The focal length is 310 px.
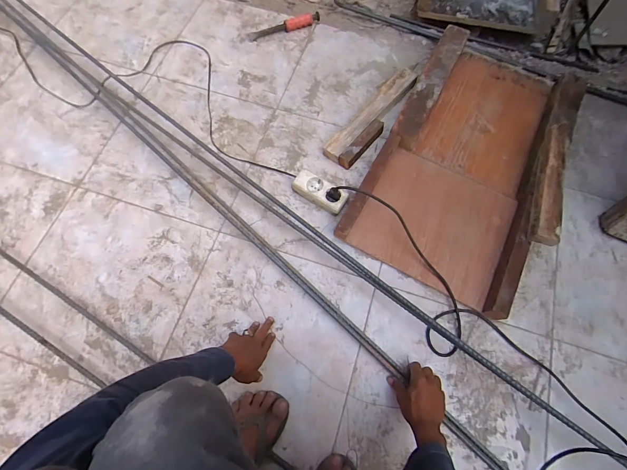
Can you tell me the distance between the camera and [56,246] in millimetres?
749

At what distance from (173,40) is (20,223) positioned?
0.694 metres

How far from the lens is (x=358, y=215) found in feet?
2.463

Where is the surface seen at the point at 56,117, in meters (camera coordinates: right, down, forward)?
(-0.731, -0.335, 0.875)

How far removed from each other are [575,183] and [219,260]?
3.102ft

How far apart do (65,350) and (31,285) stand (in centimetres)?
18.9

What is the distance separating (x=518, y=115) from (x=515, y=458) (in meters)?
0.843

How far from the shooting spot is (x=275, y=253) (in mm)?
699

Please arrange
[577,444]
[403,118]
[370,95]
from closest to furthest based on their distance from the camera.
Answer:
[577,444], [403,118], [370,95]

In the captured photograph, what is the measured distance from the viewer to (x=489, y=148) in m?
0.840

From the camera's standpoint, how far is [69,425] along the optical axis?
27.7 cm

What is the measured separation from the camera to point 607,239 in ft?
2.528

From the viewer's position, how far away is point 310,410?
2.081 ft

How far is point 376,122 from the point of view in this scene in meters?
0.837

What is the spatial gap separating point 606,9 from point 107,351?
1.740 metres

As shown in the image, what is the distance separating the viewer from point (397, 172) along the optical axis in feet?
2.632

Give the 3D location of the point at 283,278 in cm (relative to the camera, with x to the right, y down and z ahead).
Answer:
(-6.9, 10.3, 72.1)

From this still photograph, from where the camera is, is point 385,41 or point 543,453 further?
point 385,41

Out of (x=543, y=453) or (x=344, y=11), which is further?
(x=344, y=11)

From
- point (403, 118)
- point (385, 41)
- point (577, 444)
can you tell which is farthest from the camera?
point (385, 41)

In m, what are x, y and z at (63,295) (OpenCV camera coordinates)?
(-0.571, 0.139, 0.704)

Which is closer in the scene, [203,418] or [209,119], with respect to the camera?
[203,418]

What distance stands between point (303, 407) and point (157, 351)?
335 millimetres
